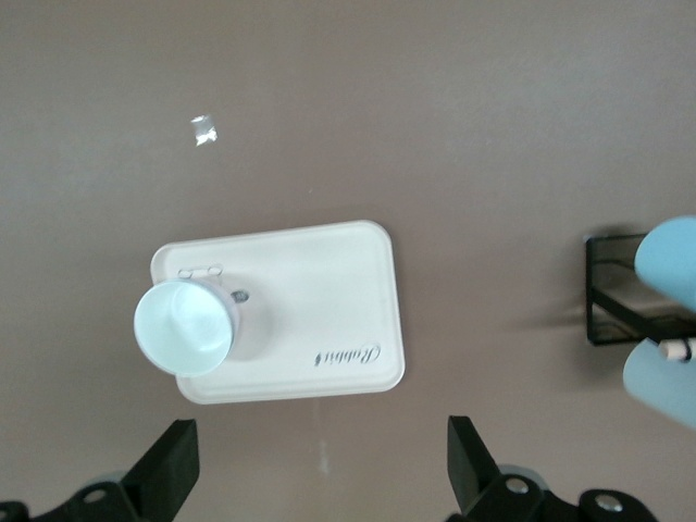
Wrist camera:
**Camera-to-pixel (340, 479) range? (Unit: cm)**
About 58.6 cm.

**Tell me the distance from the viewpoint to the white cup at (184, 325). (Unit: cm)**
About 54.0 cm.

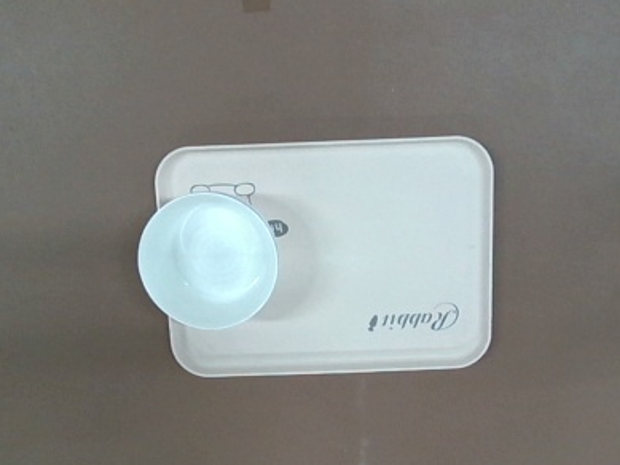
**Camera-to-pixel (163, 441) range? (Unit: cm)**
About 62.0 cm.

**Tell me the distance from the viewpoint to pixel (542, 7). (Unit: cm)**
About 53.5 cm.

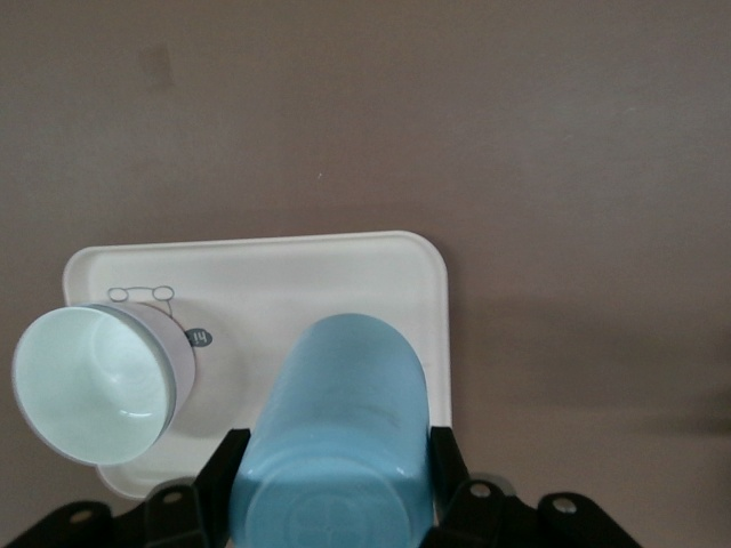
**Camera-to-light blue cup at (336, 440) range? (Unit: cm)**
About 12.0 cm.

**Tell me the distance from the viewpoint to the cream tray at (344, 267). (Unit: cm)**
About 32.9 cm.

